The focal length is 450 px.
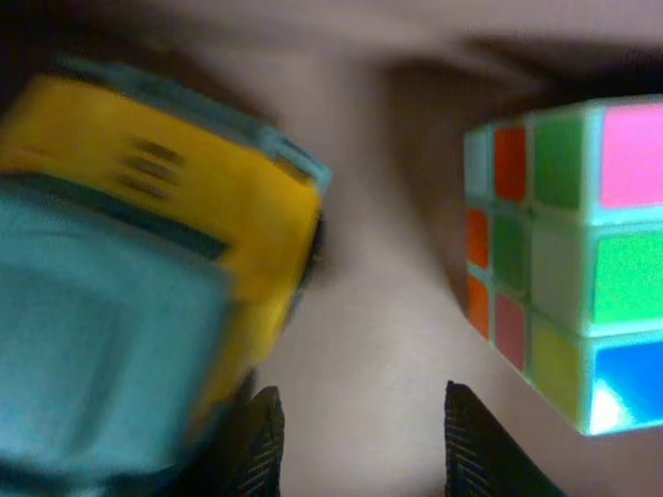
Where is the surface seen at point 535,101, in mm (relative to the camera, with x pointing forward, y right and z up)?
(120, 56, 40)

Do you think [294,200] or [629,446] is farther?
[629,446]

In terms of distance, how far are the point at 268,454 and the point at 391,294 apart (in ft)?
0.20

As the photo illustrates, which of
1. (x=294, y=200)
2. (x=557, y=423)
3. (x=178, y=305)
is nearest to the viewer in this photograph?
(x=178, y=305)

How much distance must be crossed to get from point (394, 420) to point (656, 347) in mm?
81

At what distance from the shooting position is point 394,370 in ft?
0.43

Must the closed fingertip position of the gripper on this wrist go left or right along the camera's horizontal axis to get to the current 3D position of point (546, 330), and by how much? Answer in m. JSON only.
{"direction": "right", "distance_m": 0.037}

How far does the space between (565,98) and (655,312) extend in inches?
2.87

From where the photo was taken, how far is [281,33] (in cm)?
11.3

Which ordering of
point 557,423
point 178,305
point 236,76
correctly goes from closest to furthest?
point 178,305 → point 236,76 → point 557,423

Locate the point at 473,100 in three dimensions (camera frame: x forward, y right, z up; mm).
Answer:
(119, 38, 40)

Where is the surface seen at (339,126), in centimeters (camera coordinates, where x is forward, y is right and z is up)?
(11.8, 0.2, 3.2)

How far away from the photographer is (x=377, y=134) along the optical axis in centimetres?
11.9

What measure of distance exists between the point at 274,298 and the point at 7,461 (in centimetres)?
4.2

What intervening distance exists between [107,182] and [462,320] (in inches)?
3.95

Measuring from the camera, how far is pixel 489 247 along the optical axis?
0.354 feet

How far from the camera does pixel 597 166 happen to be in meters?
0.07

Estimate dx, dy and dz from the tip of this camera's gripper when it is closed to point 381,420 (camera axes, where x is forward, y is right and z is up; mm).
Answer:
(40, 11, -18)

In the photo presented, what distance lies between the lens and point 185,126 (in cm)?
7.3

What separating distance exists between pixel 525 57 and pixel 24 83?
12.8 cm

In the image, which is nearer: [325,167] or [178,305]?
[178,305]

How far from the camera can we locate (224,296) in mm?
61

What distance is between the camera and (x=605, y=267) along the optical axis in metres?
0.07

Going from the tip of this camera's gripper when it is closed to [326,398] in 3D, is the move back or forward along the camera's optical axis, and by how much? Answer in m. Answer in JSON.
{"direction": "forward", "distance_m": 0.038}

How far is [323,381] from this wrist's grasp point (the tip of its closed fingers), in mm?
38

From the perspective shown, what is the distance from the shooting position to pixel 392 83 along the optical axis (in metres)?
0.12

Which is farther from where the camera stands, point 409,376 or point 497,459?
point 409,376
